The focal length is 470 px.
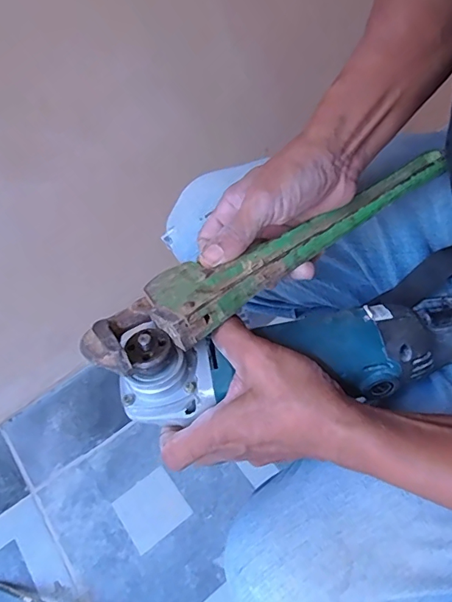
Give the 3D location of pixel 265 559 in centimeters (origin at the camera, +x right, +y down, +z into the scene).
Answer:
(2.4, 15.3, 27.3)

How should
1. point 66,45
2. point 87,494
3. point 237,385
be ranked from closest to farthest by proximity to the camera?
1. point 237,385
2. point 66,45
3. point 87,494

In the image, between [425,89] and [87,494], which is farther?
[87,494]

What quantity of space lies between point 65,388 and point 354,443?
24.83 inches

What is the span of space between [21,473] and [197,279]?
551 millimetres

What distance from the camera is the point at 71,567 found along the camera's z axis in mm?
621

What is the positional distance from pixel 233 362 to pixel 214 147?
0.505m

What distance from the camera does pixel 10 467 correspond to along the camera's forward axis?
0.719 metres

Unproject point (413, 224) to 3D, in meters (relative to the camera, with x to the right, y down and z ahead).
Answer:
(0.173, -0.070, 0.424)

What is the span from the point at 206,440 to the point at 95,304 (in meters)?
0.517

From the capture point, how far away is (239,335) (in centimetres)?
30.1

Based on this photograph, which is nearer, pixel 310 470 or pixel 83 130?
pixel 310 470

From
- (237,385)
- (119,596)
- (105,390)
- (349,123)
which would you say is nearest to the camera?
(237,385)

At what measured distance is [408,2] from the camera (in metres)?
0.345

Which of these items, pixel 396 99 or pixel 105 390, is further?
pixel 105 390

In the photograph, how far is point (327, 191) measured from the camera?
33.4 cm

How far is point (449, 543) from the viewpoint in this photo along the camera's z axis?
0.266 m

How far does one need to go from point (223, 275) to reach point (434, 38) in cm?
23.5

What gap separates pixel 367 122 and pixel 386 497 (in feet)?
0.848

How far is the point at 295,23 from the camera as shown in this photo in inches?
26.15

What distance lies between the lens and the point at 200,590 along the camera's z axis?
585mm

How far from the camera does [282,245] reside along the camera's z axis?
0.346m

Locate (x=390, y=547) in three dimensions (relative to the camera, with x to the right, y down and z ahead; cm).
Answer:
(9.5, 14.3, 26.3)
